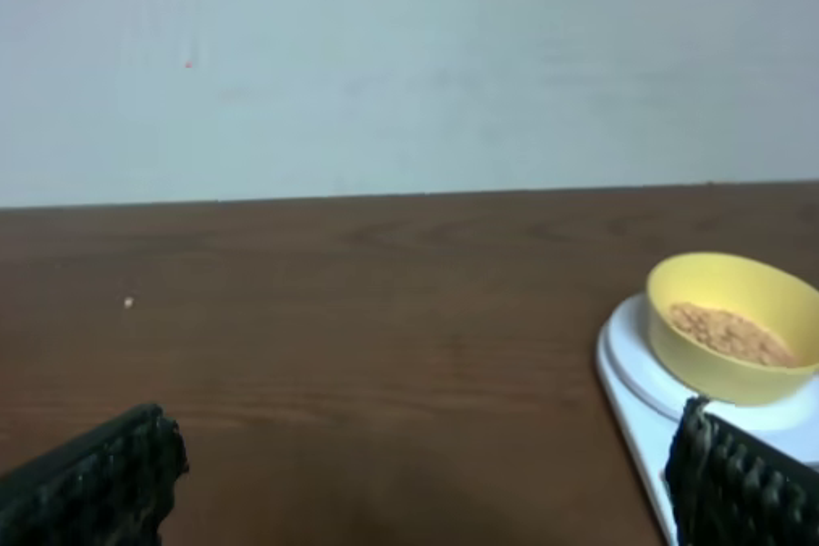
| the scale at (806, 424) depth (from camera) | 336 millimetres |
| the little yellow bowl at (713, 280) distance from viewpoint | 390 millimetres |
| lateral correction for the scale | 245 millimetres right |
| sideways move to the little yellow bowl | 212 millimetres right |
